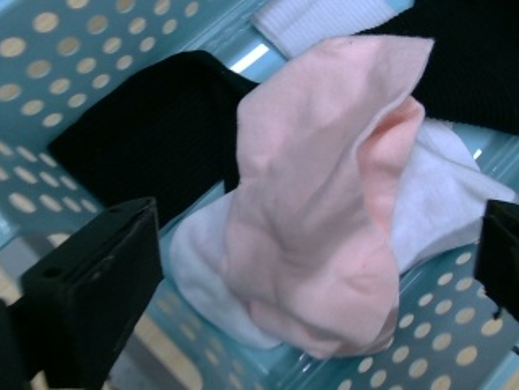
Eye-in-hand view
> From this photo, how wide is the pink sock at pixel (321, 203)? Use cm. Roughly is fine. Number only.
7
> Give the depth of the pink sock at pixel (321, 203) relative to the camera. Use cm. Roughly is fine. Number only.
15
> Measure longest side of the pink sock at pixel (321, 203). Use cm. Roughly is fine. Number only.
14
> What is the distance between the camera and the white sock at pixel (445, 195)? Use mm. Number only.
174
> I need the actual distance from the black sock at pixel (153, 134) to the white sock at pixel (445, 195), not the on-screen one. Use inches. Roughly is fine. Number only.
6
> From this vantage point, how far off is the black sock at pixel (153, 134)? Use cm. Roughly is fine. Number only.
19
